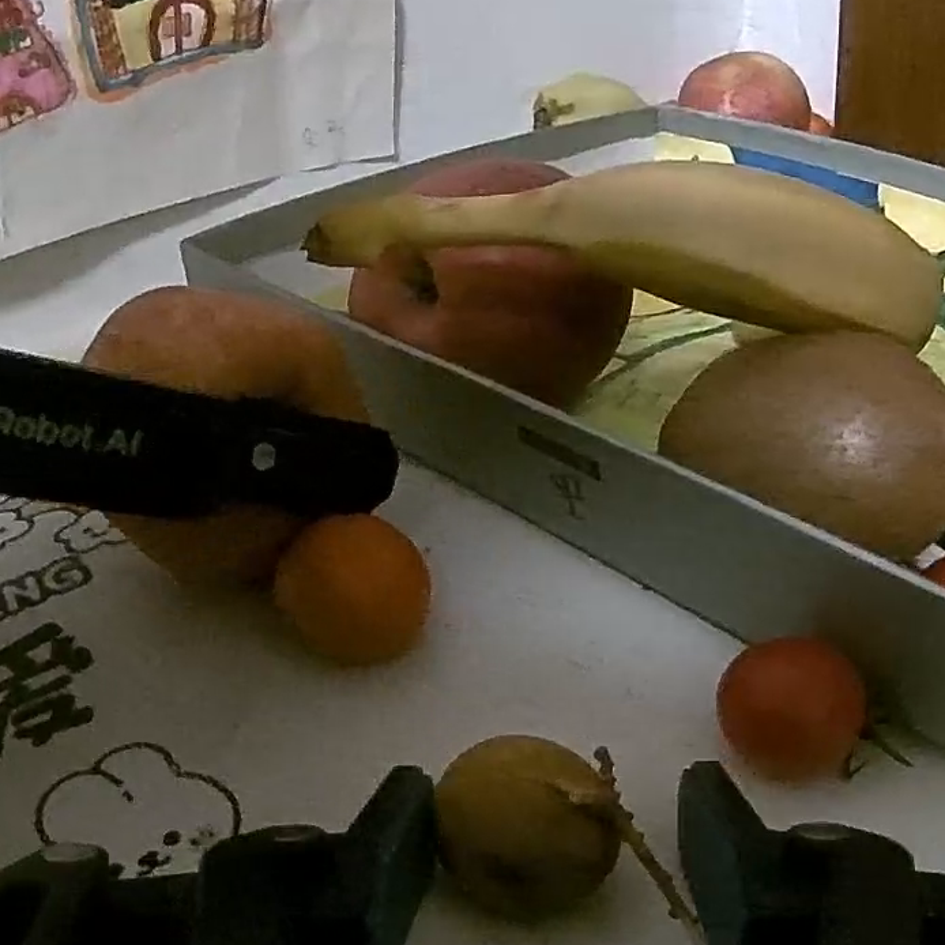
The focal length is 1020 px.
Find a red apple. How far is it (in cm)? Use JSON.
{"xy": [492, 305], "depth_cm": 23.3}
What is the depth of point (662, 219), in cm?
18.0
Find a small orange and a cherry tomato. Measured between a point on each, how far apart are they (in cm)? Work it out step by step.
Small orange: pixel (356, 591), depth ≈ 18.6 cm
Cherry tomato: pixel (791, 707), depth ≈ 16.8 cm
Gap in the image plane ≈ 7.9 cm
Depth gap = 18.6 − 16.8 = 1.8 cm
Straight-line distance = √(gap in the image plane² + depth gap²) = √(7.9² + 1.8²) = 8.1 cm
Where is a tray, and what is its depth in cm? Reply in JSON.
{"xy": [682, 550], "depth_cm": 19.8}
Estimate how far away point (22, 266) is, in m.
0.34
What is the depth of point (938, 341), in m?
0.31
